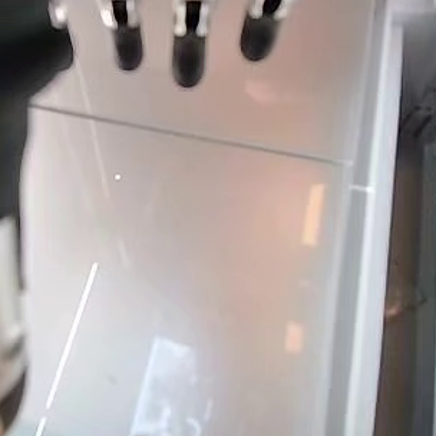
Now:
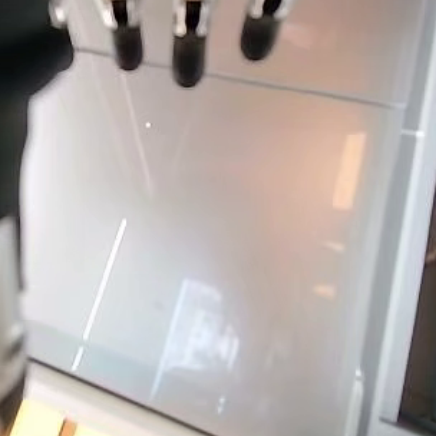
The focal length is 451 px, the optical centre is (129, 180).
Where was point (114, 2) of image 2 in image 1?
on the gripper
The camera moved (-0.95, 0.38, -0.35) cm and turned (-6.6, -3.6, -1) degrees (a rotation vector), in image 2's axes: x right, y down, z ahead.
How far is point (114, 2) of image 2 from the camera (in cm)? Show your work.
Same point in image 1: it moves with the camera, so can't triangulate
Estimated depth ≈ 15.7 cm
